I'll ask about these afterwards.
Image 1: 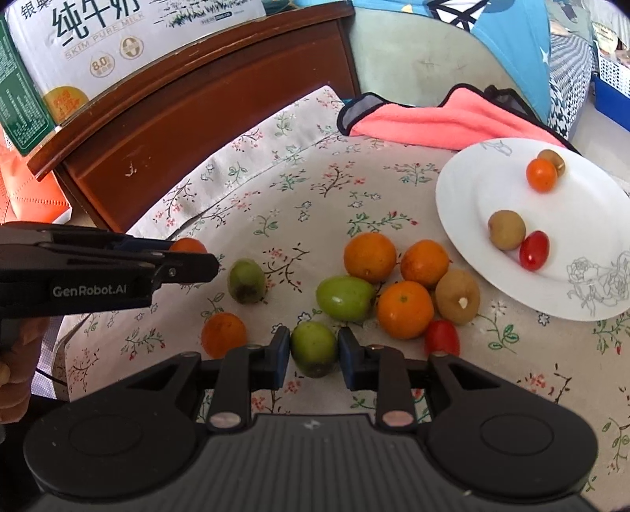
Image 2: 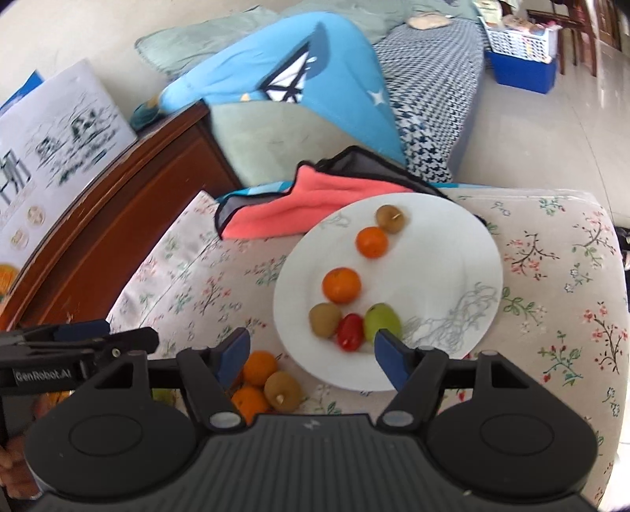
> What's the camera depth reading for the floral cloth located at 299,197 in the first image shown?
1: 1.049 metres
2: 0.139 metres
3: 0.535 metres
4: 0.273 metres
4
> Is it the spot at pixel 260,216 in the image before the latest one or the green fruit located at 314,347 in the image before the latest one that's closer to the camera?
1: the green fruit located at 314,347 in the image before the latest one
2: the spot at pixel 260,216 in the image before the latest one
1
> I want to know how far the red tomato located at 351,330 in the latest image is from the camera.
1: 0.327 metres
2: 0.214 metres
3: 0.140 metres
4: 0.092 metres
2
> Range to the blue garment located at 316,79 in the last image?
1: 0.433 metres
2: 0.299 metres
2
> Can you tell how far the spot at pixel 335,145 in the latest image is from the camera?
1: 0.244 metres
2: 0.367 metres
2
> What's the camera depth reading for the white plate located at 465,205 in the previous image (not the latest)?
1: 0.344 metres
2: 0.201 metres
2
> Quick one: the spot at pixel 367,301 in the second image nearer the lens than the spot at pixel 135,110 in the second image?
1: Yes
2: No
1
